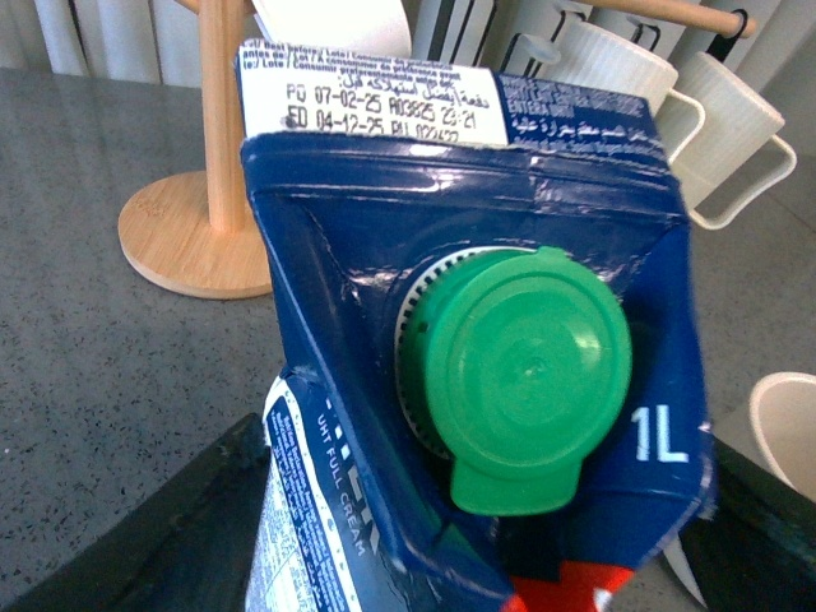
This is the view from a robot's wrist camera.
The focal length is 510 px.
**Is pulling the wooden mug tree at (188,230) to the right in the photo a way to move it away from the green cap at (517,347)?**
No.

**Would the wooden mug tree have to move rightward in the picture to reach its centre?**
Yes.

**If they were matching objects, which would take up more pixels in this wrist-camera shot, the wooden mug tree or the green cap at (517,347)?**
The green cap.

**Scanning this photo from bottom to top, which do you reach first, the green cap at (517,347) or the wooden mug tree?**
The green cap.

